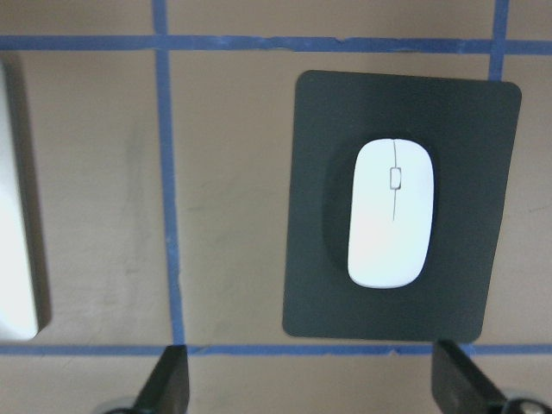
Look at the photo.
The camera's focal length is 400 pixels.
On which side, left or right, of the fingers is the mouse @ (392, 202)? Reply in plain English.
Answer:
The answer is right.
Where is the mouse @ (392, 202) vertically relative to where my hand is pointing, in the wrist camera image? No need to be exact. Reply in plain English.
Answer:
About 49 millimeters up.
